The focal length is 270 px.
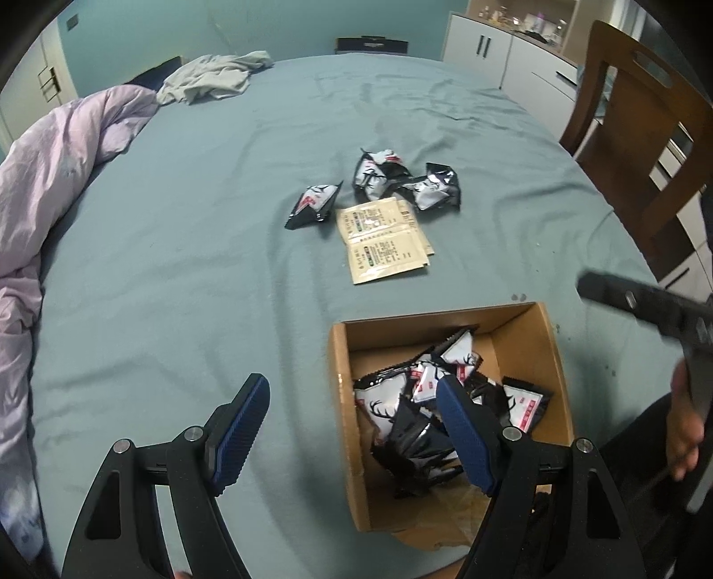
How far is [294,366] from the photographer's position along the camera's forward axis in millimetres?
224

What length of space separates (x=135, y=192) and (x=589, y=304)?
2.279ft

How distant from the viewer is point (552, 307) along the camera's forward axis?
270mm

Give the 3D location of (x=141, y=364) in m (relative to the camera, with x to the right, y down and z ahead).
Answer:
(-0.210, 0.060, 0.208)

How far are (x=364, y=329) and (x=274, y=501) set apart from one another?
0.160 m

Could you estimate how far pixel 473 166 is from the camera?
0.361 metres

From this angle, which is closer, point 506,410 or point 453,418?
point 453,418

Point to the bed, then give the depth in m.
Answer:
(178, 267), 0.256 m

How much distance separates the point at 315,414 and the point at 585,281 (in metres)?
0.214

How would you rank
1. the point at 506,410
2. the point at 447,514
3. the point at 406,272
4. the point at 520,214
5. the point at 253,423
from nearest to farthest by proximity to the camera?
the point at 253,423 → the point at 447,514 → the point at 506,410 → the point at 406,272 → the point at 520,214

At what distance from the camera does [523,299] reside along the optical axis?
0.887 ft

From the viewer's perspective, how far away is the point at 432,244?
0.289m

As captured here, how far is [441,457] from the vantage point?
149 millimetres

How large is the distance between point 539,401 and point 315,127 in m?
0.469

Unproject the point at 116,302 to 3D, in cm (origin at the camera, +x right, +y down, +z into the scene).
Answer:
(-27.6, -0.2, 23.2)

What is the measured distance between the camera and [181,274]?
0.829ft

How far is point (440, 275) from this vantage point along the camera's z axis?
0.274m

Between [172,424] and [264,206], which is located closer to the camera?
[172,424]
